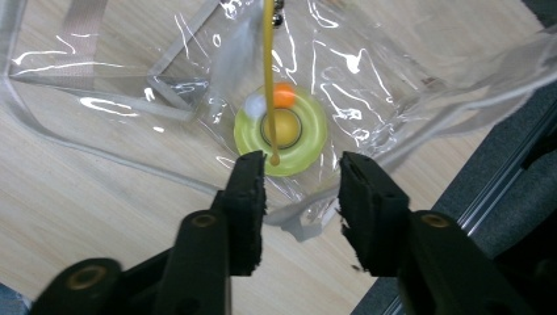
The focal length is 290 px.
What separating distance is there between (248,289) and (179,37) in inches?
11.14

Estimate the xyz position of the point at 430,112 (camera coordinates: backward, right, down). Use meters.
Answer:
(-0.328, 0.176, -0.052)

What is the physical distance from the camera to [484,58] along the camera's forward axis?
34.3cm

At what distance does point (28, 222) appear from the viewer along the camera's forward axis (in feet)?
0.94

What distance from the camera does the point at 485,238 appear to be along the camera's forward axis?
3.660 ft

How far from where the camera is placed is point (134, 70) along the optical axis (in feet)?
0.94

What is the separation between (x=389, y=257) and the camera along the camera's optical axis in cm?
7.7

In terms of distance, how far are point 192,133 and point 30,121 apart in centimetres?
13.6

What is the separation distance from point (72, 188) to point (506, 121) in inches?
53.33

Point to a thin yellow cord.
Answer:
[269,79]

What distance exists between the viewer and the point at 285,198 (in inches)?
12.65

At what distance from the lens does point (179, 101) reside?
291 millimetres

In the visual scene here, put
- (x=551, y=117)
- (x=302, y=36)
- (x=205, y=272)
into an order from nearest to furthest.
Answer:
(x=205, y=272) → (x=302, y=36) → (x=551, y=117)

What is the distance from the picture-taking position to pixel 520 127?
3.588 feet

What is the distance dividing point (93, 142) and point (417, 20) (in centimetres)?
37.7

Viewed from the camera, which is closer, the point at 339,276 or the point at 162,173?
the point at 162,173

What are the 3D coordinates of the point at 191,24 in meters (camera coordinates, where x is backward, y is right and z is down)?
(-0.290, -0.089, -0.136)

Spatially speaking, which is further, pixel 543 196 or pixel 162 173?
pixel 543 196
